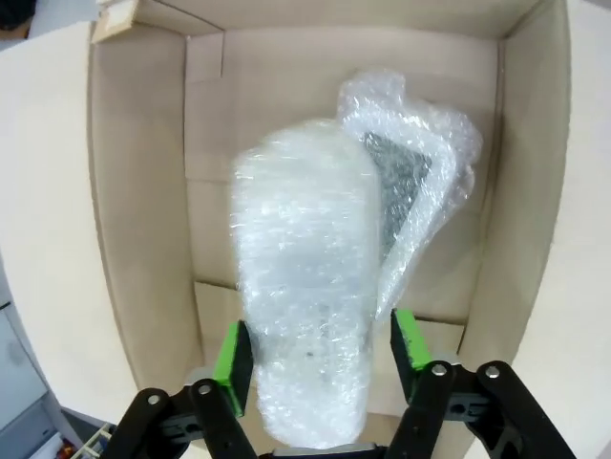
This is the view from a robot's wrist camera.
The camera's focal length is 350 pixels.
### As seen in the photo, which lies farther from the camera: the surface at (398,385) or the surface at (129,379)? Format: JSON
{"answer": "surface at (398,385)"}

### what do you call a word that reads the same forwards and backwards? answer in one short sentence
it's called a palindrome.

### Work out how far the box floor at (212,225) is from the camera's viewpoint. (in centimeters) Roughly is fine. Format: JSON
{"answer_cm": 29}

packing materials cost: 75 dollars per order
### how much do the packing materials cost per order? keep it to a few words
75 dollars

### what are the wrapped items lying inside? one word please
box

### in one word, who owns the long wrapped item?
unknown

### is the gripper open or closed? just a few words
it's open

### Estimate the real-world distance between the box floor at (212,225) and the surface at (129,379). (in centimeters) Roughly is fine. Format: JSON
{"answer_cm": 15}

